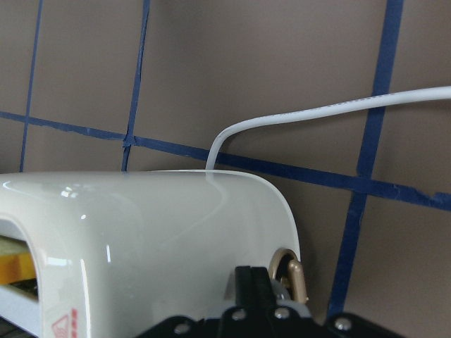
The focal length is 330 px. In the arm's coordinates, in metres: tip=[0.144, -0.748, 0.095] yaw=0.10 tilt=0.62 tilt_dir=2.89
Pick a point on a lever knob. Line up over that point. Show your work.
Lever knob: pixel (290, 277)
Spot straight below the gripper: (286, 273)
Offset right in the image ≈ 0.003 m
Offset up in the image ≈ -0.002 m
Image right, in the arm's axes = (cos(yaw), sin(yaw)) = (cos(0.10), sin(0.10)) = (0.995, 0.100)
Image up, in the arm's axes = (-sin(yaw), cos(yaw)) = (-0.100, 0.995)
Move = offset right × image right + offset up × image up = 0.003 × (0.995, 0.100) + (-0.002) × (-0.100, 0.995) = (0.003, -0.002) m
New position = tip + move = (0.144, -0.748) + (0.003, -0.002) = (0.147, -0.750) m
Length of the move = √(0.003² + (-0.002)²) = 0.004 m
Already lined up (within 0.02 m)? 0.004 < 0.02, so yes
